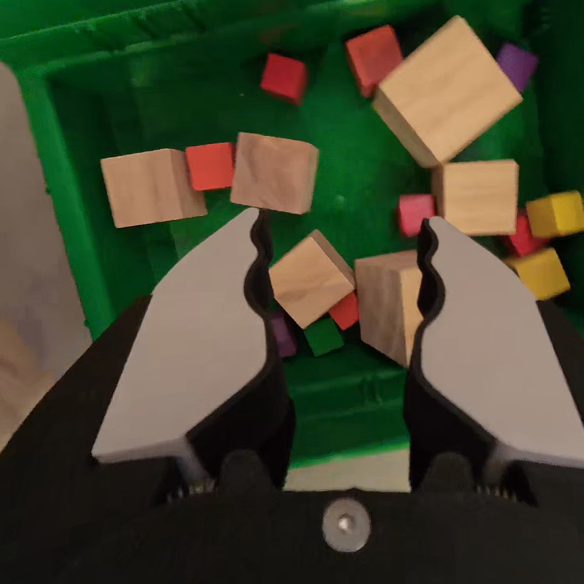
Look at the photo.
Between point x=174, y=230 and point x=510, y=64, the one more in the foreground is point x=510, y=64.
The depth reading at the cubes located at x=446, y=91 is 18 cm.
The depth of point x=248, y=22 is 19 cm.
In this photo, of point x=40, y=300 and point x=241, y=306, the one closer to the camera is point x=241, y=306.
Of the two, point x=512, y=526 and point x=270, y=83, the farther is point x=270, y=83.
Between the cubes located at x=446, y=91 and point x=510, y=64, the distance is 6 cm.
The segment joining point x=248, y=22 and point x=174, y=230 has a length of 13 cm.
